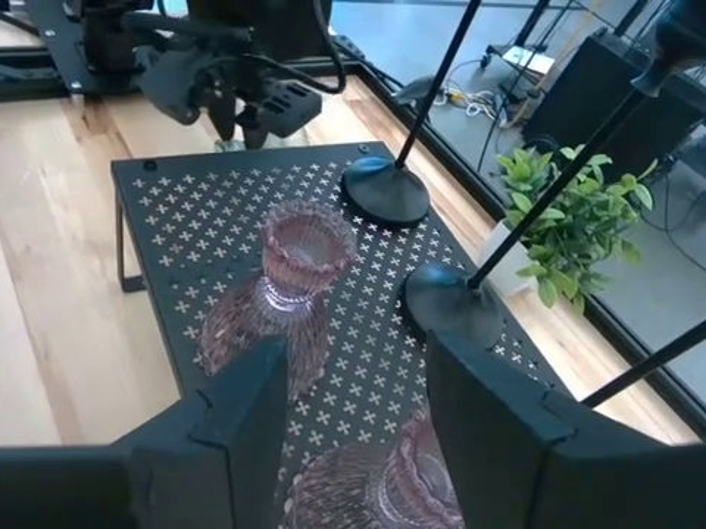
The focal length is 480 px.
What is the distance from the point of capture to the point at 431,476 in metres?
0.142

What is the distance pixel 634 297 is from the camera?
6.797 ft

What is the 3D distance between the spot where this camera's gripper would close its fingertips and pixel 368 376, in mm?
160

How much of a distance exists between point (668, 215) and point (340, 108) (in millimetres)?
2535

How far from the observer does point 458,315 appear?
0.295m

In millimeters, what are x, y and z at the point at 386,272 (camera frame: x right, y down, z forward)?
(21, 5, 319)

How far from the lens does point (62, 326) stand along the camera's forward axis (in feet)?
1.162

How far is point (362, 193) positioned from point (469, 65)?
10.071 feet

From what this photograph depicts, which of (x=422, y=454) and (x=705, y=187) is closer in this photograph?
(x=422, y=454)

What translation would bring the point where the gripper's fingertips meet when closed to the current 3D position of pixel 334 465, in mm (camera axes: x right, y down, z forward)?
(-10, 67, 95)

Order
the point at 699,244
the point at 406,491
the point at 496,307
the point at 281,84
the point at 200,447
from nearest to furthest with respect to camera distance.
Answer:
the point at 200,447 → the point at 406,491 → the point at 496,307 → the point at 281,84 → the point at 699,244

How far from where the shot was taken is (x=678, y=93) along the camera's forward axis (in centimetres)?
213.7

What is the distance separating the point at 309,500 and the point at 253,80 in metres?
0.347

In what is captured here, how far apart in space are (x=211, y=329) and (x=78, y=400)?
17.3cm

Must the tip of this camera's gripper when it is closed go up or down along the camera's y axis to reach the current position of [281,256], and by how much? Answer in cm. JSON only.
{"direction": "up", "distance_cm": 2.2}

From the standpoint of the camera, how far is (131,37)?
51.5 cm

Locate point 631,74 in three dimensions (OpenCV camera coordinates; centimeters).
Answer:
(121.7, -83.5, 218.1)

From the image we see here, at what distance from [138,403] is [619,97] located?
8.173 ft

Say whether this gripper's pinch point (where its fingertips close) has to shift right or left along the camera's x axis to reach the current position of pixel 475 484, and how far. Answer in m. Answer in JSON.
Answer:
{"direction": "right", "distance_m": 0.019}

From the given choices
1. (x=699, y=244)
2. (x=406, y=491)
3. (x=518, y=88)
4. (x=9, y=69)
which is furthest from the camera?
(x=518, y=88)

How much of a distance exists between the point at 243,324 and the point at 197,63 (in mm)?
269

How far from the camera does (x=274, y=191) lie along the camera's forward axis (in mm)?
330

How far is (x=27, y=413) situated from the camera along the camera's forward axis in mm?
309

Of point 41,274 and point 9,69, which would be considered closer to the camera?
point 41,274

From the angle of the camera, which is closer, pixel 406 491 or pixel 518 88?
pixel 406 491

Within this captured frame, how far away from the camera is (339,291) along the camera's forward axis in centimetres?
29.5

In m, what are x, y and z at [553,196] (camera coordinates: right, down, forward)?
(0.097, -0.033, 0.239)
